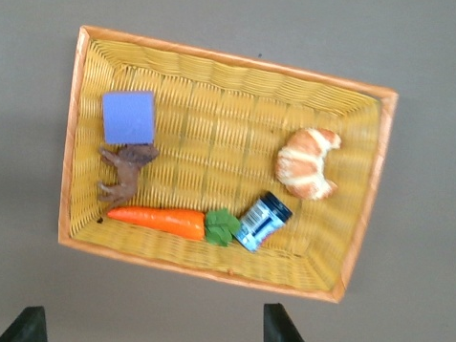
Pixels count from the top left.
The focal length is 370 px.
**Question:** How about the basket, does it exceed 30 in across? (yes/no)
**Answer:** no

